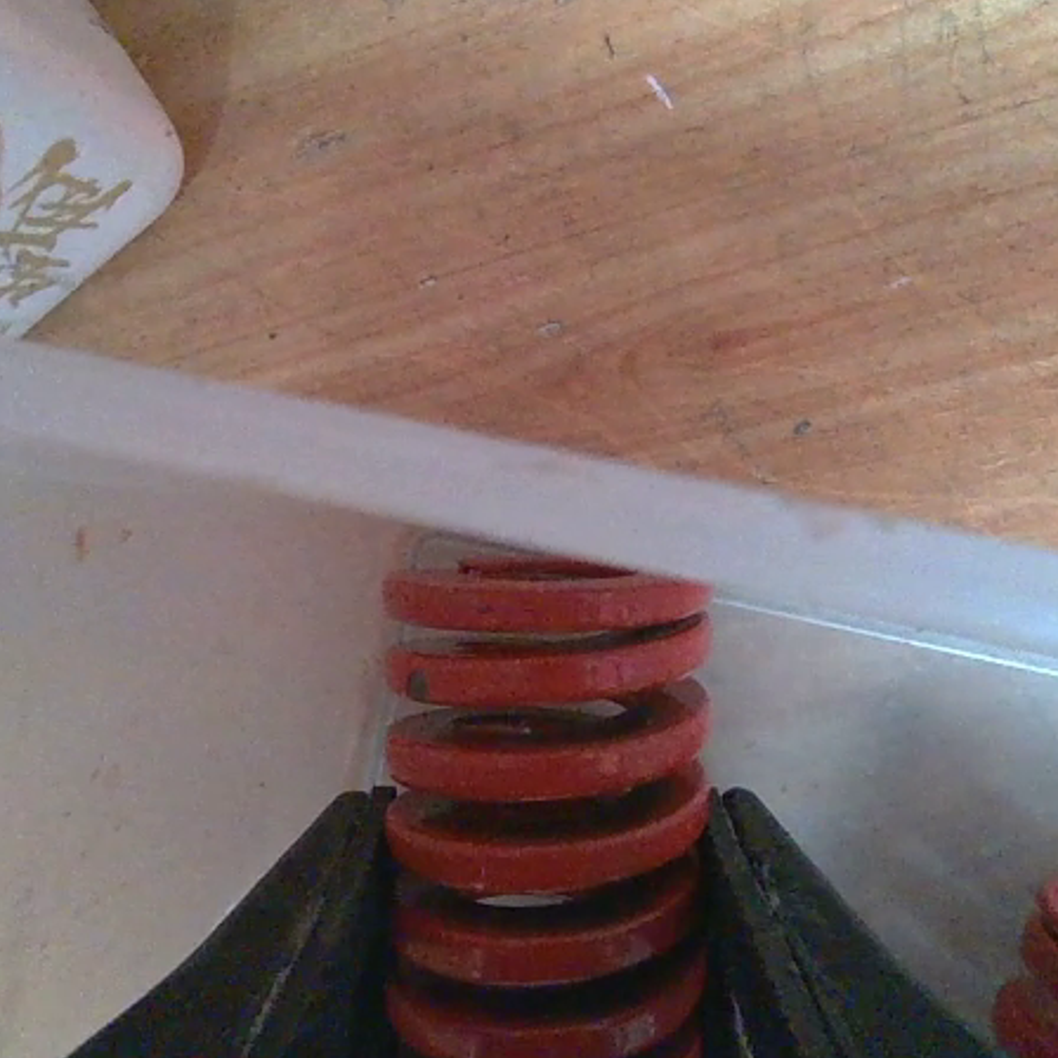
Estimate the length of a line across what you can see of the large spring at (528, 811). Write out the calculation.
Physical size ≈ 2.8 cm
Opposite edges: (388, 811), (704, 811)
Size in the image = 704 − 388 = 316 px
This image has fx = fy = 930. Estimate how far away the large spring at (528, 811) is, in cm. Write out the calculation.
Depth = focal length × physical size ÷ size in the image = 930 × 2.8 ÷ 316 = 8.2 cm
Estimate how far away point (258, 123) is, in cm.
10.6
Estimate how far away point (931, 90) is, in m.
0.10
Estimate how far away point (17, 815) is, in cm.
11.4
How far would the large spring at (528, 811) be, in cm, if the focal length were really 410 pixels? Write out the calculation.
Depth = focal length × physical size ÷ size in the image = 410 × 2.8 ÷ 316 = 3.6 cm
